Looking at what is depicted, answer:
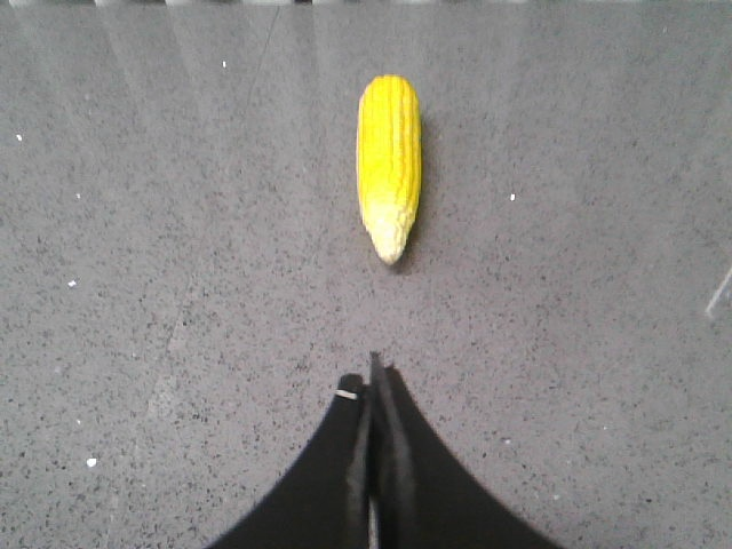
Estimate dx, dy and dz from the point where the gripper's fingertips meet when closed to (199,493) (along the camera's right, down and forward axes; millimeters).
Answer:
(-86, 86, 171)

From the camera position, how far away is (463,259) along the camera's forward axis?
38.8cm

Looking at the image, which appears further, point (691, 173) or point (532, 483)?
point (691, 173)

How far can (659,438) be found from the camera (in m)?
0.301

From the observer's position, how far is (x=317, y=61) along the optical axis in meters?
0.572

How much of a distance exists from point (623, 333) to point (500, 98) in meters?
0.260

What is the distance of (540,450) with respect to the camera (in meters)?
0.298

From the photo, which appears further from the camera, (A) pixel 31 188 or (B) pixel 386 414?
(A) pixel 31 188

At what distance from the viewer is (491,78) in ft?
1.779

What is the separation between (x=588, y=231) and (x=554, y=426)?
157 millimetres

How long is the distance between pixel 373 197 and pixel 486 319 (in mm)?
109

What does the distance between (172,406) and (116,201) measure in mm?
190

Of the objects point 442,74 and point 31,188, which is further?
point 442,74

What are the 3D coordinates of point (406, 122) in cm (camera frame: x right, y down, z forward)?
(3.3, -10.3, 42.1)

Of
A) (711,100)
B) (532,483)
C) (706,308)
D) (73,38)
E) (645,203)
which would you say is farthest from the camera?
(73,38)

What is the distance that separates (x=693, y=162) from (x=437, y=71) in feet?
0.789

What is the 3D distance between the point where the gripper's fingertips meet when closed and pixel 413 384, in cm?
21.4

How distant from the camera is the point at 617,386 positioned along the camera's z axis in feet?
1.056

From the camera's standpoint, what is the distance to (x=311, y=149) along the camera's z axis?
474 mm

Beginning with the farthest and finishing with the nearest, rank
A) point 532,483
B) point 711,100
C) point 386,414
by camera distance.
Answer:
point 711,100
point 532,483
point 386,414

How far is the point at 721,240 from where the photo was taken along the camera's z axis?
394 millimetres

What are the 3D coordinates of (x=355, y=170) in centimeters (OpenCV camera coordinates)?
(-0.6, -7.3, 45.4)

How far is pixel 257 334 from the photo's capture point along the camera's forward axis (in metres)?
0.350

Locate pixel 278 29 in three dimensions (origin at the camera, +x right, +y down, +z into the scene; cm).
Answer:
(-9.2, -25.4, 62.0)

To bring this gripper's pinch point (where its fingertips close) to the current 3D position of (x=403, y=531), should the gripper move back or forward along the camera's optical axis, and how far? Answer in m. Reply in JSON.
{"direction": "back", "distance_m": 0.052}

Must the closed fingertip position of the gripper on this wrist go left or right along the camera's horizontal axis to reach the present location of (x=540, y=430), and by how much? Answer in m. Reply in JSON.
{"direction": "right", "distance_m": 0.093}

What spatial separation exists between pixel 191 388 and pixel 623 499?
0.237 m
